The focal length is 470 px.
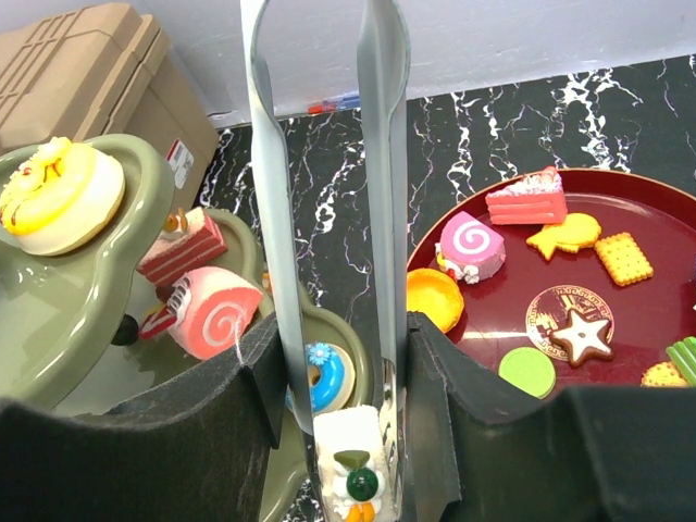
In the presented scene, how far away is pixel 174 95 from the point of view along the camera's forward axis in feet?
1.921

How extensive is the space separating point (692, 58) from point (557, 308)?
0.343 m

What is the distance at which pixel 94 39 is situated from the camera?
0.492m

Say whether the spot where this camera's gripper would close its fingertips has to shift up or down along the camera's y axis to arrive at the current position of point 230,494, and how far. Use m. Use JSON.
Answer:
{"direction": "down", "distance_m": 0.018}

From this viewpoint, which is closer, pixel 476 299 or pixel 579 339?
pixel 579 339

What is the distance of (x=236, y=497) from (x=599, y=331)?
1.203 ft

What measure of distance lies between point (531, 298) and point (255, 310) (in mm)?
244

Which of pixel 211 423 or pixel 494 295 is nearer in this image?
pixel 211 423

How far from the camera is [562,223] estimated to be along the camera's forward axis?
42.3 cm

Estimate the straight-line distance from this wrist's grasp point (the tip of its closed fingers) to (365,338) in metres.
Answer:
0.311

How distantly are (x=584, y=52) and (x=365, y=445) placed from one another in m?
0.521

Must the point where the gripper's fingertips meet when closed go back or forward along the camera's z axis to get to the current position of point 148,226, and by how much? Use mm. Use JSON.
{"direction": "forward", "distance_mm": 100}

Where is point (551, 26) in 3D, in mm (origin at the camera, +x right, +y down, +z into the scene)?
(229, -263, 516)

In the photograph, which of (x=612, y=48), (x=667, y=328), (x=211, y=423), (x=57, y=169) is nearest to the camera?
(x=211, y=423)

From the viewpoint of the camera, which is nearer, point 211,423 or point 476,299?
point 211,423

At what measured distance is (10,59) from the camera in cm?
51.6

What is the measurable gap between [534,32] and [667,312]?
1.124ft

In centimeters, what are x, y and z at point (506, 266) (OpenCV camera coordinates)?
(15.0, 0.6, 43.9)

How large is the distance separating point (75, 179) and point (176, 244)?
9.5 cm

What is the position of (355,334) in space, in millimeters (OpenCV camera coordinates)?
(7, 68, 436)

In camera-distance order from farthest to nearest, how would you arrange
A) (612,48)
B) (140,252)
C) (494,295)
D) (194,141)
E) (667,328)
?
(194,141) > (612,48) > (494,295) > (667,328) > (140,252)

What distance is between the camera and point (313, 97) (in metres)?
0.665

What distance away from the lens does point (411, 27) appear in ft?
1.801

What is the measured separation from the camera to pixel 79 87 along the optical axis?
461mm

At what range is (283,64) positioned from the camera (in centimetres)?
63.3

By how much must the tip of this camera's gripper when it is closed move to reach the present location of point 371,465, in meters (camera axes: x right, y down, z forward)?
(0.011, 0.073, 0.061)

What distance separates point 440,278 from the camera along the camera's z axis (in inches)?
16.59
